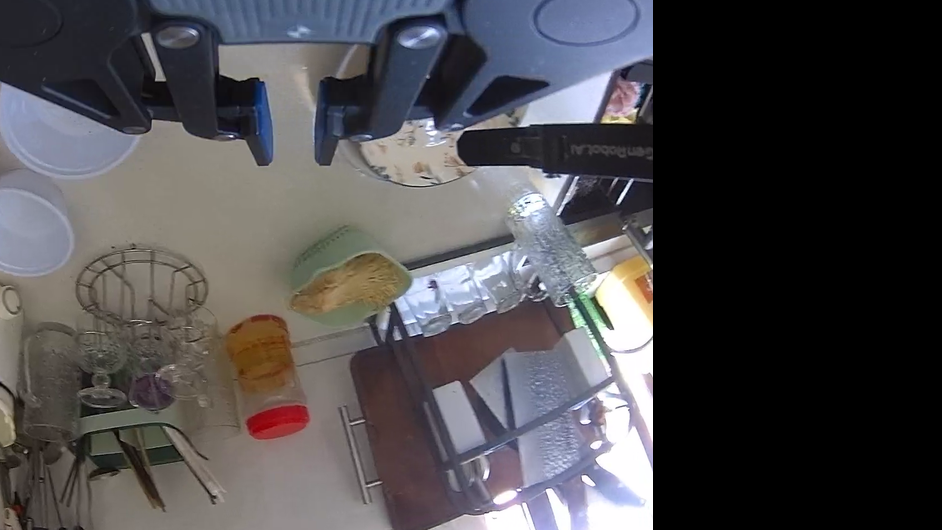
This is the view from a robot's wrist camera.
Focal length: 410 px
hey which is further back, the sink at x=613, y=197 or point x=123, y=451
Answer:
the sink at x=613, y=197
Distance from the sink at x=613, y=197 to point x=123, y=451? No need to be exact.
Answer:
1003 mm
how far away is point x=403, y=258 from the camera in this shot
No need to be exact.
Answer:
587 mm
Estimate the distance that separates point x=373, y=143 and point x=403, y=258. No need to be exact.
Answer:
258 mm
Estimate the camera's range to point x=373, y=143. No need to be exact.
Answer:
359 mm
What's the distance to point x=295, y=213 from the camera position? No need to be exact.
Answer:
454 mm
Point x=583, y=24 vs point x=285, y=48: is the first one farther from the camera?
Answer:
no
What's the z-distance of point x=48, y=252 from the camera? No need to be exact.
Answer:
349 mm
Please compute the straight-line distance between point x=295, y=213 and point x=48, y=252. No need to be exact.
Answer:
273 mm
